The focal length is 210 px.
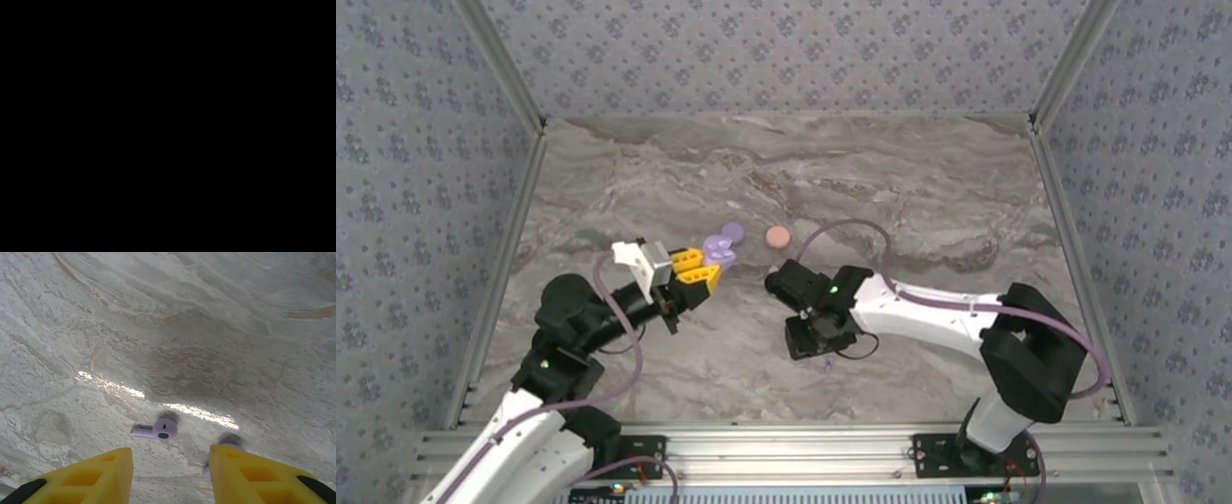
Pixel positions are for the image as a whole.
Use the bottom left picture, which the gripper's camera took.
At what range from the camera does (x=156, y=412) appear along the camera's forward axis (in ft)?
0.446

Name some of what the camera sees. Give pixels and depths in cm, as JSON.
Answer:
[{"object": "lilac stemmed earbud", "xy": [158, 432], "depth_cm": 12.3}]

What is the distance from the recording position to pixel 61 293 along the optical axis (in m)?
0.121

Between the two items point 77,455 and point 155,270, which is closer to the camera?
point 155,270

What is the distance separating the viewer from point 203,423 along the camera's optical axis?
134 mm

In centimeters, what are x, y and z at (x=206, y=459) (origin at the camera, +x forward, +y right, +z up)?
(14.1, 2.6, -5.6)

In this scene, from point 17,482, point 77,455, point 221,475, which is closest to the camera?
point 221,475

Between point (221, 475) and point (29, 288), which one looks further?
point (29, 288)

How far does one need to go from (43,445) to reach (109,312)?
4.57 inches

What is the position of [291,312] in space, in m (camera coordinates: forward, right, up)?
(0.108, 0.065, 0.035)

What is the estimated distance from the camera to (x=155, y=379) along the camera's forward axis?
129mm

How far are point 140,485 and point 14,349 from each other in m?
0.132

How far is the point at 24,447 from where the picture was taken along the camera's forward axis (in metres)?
0.160

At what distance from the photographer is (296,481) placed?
61 millimetres

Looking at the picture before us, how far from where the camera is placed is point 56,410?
0.146 metres

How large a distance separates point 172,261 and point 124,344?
0.175 feet

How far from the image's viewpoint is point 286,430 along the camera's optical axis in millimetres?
128

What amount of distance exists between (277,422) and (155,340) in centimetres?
9.0
